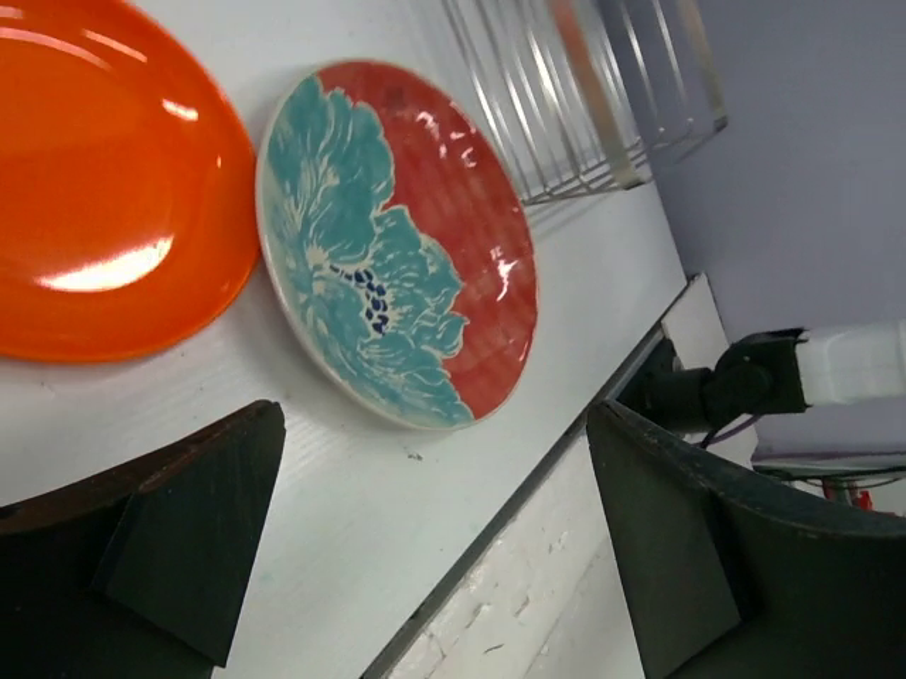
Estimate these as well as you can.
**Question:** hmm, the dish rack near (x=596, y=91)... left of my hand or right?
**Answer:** right

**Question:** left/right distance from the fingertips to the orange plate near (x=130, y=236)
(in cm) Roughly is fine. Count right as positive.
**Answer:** -12

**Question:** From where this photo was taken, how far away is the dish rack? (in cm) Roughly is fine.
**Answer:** 32

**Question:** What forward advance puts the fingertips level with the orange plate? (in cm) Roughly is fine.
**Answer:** 9

